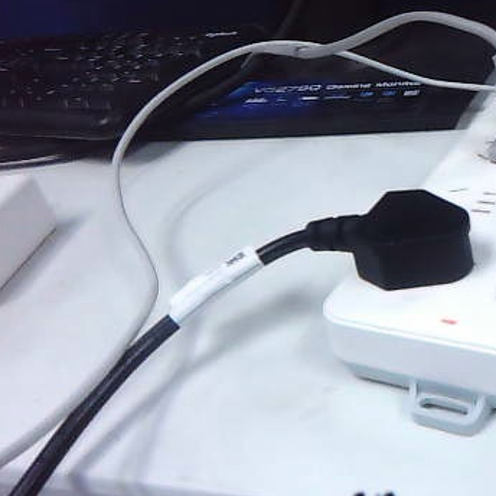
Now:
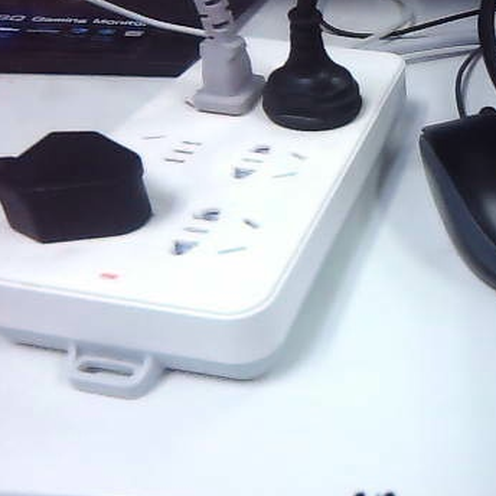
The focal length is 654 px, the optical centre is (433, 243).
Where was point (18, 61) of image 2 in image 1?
[320, 125]
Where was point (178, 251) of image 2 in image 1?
out of view
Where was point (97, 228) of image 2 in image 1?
[431, 277]
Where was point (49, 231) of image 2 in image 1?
[392, 279]
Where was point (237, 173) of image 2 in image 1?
out of view
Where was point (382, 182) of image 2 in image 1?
out of view
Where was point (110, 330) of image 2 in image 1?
[449, 371]
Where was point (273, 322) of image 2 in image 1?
out of view
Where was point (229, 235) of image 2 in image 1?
out of view
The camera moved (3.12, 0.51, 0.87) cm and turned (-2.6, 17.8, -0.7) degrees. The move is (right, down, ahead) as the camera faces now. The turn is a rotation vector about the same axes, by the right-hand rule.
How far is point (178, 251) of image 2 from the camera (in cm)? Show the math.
Same point in image 1: out of view, so can't triangulate
Estimated depth ~ 18.4 cm
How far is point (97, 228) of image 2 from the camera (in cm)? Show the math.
Same point in image 1: (431, 277)
Lens distortion: small
Without the rotation = (431, 277) rotated by (2.6, -17.8, 0.7) degrees = (221, 247)
Disparity in x = 221 - 97 = 124 px
Pixels from centre = 221 - 433 = -212 px
Depth = (focal length * move right - pixels from centre * move ahead) / disparity = (654 * 3.12 - (-212) * 0.87) / 124 = (2040.48 - (-184.44)) / 124 = 2224.92 / 124 = 17.9 cm
